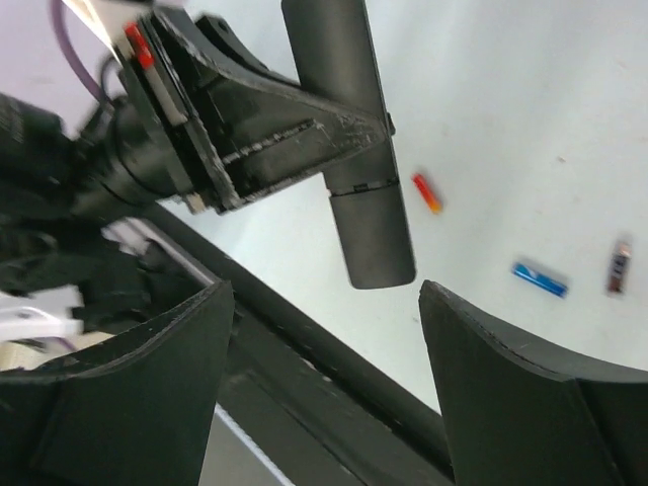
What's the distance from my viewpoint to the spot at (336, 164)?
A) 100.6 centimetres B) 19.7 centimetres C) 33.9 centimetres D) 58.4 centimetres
B
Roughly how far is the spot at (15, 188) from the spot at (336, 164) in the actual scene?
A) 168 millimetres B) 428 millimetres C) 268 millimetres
A
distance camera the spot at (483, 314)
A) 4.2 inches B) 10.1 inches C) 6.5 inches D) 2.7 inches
A
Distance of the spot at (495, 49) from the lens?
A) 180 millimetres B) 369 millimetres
B
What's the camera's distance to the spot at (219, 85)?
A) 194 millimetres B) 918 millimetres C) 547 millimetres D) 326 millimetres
A
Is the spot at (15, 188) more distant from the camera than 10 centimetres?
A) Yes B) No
A
